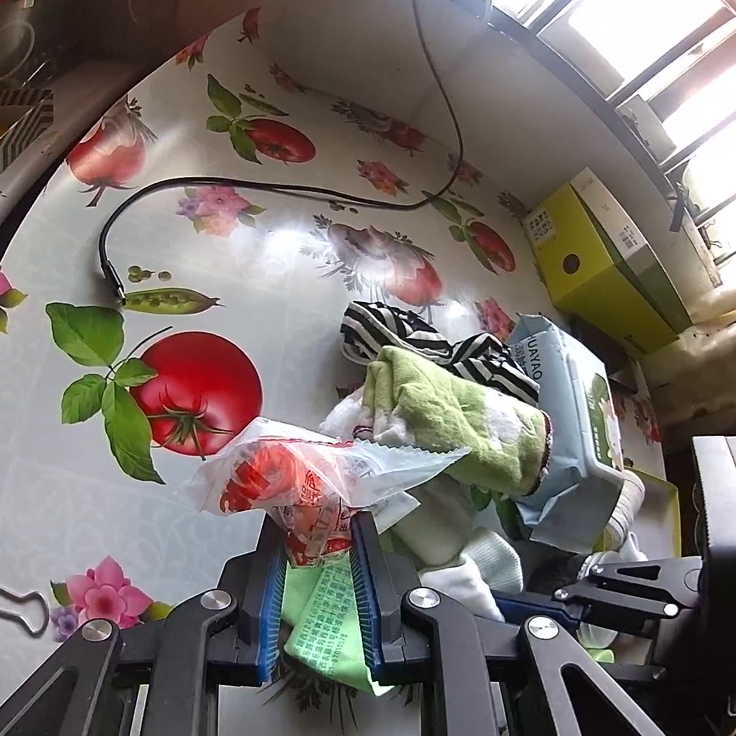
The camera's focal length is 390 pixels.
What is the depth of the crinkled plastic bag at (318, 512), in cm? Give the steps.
Actual span ≈ 4.0 cm
Edge pixels: (310, 565), (330, 437)
Span in the image = √((330 - 310)² + (565 - 437)²) = 130 px
Depth = focal length · actual span / span in the image = 390 · 4.0 / 130 = 12.0 cm
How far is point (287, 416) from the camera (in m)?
0.210
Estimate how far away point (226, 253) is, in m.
0.225
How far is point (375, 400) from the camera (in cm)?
18.1
